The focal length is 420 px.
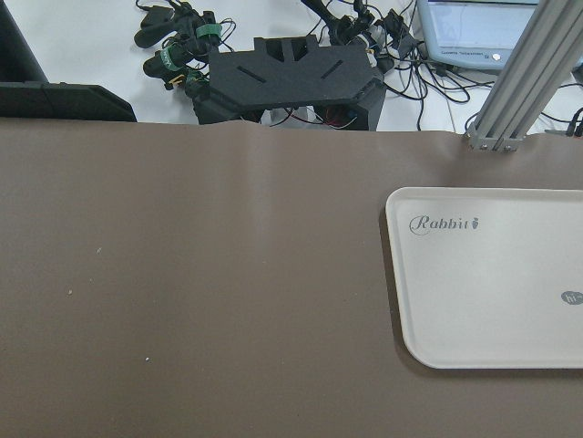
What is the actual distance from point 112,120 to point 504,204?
1.771 feet

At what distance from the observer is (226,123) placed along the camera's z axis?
0.591 metres

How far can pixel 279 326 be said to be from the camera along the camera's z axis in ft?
1.464

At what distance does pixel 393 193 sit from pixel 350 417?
0.860 feet

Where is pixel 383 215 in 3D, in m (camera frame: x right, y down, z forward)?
(0.113, -0.007, 0.524)

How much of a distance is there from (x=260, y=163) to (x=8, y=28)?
1.446ft

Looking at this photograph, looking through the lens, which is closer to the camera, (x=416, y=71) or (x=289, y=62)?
(x=289, y=62)

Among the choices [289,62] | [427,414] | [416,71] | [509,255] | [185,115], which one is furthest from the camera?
[416,71]

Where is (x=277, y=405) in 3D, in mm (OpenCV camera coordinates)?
(-14, 176, 406)

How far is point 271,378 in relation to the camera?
41.9 cm

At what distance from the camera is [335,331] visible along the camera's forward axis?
44.5cm

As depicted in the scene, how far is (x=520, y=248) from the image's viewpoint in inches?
19.81

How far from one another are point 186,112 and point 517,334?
0.601 metres

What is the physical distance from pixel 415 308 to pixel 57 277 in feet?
1.294

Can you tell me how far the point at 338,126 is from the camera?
703 mm

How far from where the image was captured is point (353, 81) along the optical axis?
24.27 inches

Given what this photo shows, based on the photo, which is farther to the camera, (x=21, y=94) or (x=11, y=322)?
(x=21, y=94)

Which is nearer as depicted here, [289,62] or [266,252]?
[266,252]

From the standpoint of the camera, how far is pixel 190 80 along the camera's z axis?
692 mm

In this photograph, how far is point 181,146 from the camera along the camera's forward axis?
1.876ft

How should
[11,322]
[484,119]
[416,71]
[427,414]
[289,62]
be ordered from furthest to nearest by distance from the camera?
1. [416,71]
2. [289,62]
3. [484,119]
4. [11,322]
5. [427,414]

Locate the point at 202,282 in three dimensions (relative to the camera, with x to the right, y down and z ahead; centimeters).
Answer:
(-9.9, 6.7, 47.0)

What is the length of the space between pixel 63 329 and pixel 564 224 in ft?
1.935
